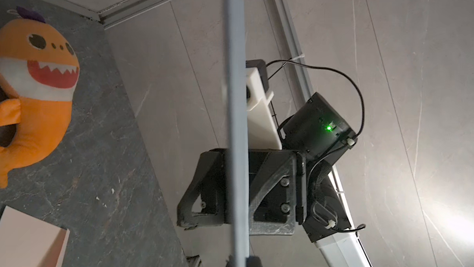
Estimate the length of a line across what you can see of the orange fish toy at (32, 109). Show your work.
True span: about 21.5 cm
Endpoints: (30, 164), (36, 12)
Span in pixels = sqrt((36 - 30)^2 + (164 - 12)^2) = 152 px
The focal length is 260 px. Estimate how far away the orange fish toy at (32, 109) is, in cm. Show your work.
Depth = focal length * true span / span in pixels = 260 * 21.5 / 152 = 36.8 cm
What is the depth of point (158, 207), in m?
0.717
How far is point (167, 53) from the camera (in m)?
0.787
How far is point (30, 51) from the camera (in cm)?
37.1
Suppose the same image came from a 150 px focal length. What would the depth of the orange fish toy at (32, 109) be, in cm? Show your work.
Depth = focal length * true span / span in pixels = 150 * 21.5 / 152 = 21.2 cm
